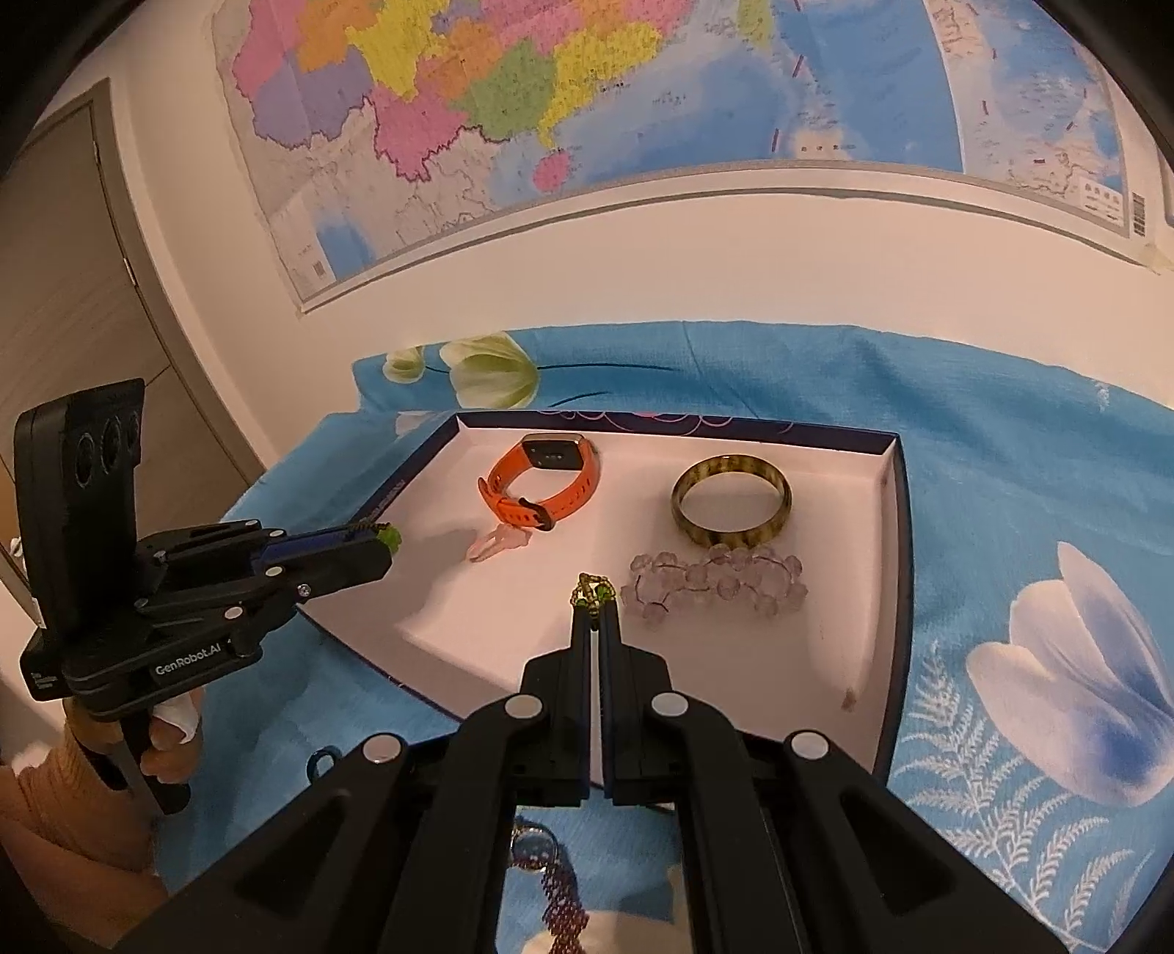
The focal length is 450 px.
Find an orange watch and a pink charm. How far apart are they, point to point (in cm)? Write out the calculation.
Orange watch: at (544, 452), depth ~ 27.8 cm
Pink charm: at (503, 538), depth ~ 24.4 cm
Offset in the image plane ~ 5.5 cm
Depth offset = 27.8 - 24.4 = 3.4 cm
Straight-line distance = sqrt(offset in the image plane**2 + depth offset**2) = sqrt(5.5**2 + 3.4**2) = 6.5 cm
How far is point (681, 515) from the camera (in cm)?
21.6
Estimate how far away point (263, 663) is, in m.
0.23
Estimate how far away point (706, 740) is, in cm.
6.7
